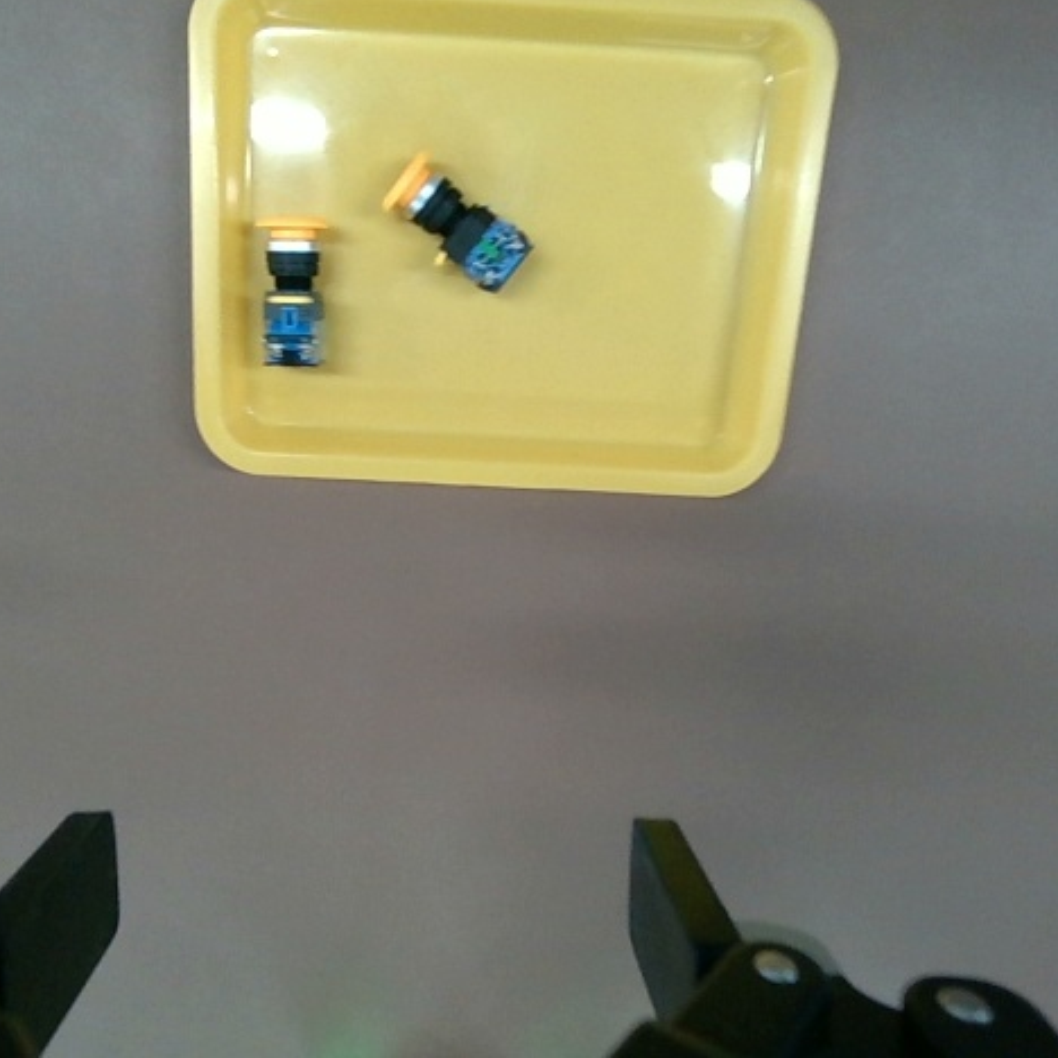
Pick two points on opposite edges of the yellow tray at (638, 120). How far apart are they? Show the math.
Real size ~ 33.6 cm
Opposite edges: (192, 213), (809, 244)
Apparent size = sqrt((809 - 192)**2 + (244 - 213)**2) = 618 px
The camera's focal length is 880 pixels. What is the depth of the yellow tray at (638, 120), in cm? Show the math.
Depth = focal length * real size / apparent size = 880 * 33.6 / 618 = 47.8 cm
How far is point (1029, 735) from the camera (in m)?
0.577
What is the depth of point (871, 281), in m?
0.502
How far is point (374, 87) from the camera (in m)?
0.473
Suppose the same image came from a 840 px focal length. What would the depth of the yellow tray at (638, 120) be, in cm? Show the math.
Depth = focal length * real size / apparent size = 840 * 33.6 / 618 = 45.7 cm
